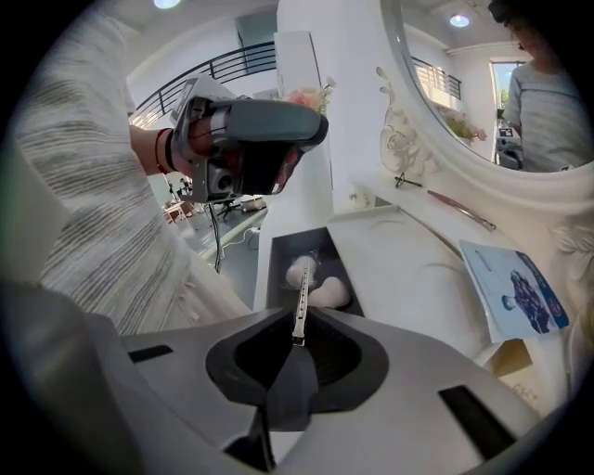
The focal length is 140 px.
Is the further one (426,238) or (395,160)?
(395,160)

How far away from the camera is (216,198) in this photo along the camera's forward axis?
0.147m

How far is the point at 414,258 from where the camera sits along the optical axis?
0.138 meters

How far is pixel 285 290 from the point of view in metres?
0.199

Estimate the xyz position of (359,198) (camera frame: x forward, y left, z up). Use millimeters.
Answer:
(373, -171, 113)

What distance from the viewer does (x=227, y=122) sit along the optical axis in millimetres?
91

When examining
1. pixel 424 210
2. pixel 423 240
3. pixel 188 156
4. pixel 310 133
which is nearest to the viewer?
pixel 310 133

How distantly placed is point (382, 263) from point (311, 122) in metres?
0.155

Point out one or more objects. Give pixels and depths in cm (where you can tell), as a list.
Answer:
- open box [277, 277]: 20.8 cm
- thin metal stick [302, 295]
- table [398, 270]: 13.3 cm

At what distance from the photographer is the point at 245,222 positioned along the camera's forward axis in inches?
92.59

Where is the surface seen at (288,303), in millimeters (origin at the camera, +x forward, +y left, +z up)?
(181, 16, -90)

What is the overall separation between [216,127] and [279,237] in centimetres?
18.0

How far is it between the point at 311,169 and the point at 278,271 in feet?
0.698

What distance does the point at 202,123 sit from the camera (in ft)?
0.313

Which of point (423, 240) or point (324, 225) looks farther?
point (324, 225)

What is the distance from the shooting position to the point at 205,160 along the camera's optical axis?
118 millimetres

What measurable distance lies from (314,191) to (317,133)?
0.209 meters

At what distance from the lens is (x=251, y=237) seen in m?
1.927
